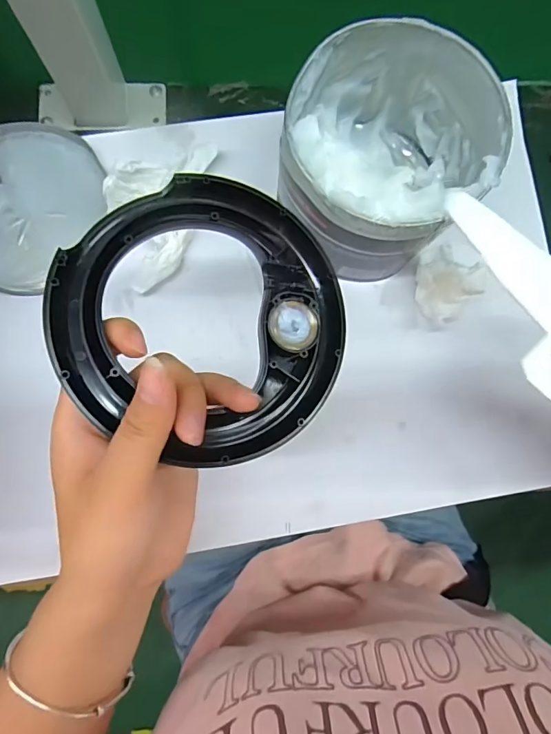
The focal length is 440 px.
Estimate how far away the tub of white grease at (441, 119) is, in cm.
29.8
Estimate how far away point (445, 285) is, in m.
0.311
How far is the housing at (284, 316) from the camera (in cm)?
20.6
